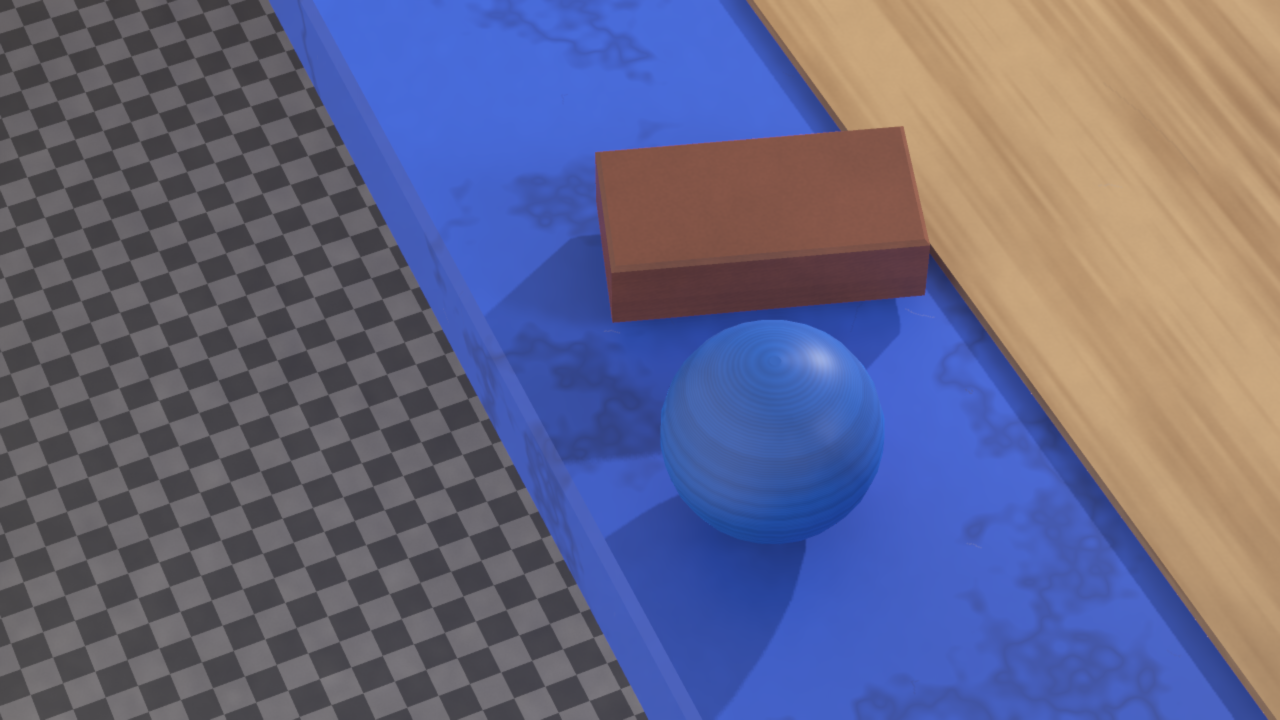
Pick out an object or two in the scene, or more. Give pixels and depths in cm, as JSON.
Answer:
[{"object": "block", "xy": [760, 224], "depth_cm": 57.8}]

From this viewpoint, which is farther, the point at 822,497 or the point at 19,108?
the point at 19,108

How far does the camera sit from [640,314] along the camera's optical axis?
0.583m

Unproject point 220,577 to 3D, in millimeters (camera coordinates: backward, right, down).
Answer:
(-1449, -197, 102)

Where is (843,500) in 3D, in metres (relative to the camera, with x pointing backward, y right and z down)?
(-0.536, 0.035, 0.024)

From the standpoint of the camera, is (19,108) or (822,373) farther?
(19,108)

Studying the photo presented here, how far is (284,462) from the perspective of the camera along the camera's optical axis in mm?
1491

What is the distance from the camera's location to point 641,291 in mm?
577

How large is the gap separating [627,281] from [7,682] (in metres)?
0.901

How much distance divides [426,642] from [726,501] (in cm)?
90.6

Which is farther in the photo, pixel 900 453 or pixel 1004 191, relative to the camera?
pixel 1004 191

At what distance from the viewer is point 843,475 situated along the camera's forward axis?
532 mm

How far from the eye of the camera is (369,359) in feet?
5.024

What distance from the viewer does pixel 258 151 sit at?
162.0 centimetres

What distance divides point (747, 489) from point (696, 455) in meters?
0.011

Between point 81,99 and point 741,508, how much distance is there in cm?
116.8

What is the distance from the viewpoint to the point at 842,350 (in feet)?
1.770

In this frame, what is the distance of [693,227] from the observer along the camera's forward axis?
0.578 metres
